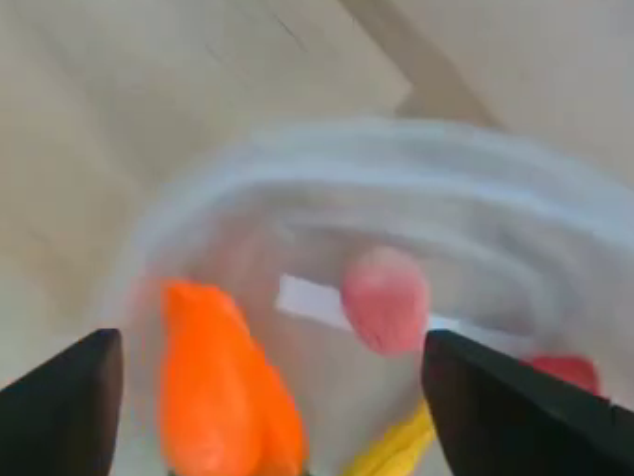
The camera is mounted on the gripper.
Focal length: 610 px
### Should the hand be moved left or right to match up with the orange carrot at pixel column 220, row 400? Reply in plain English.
The orange carrot at pixel column 220, row 400 is positioned to the gripper's left.

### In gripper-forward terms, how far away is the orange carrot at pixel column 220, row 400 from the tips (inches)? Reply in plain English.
The gripper's remaining advance to be level with the orange carrot at pixel column 220, row 400 is 1.7 inches.

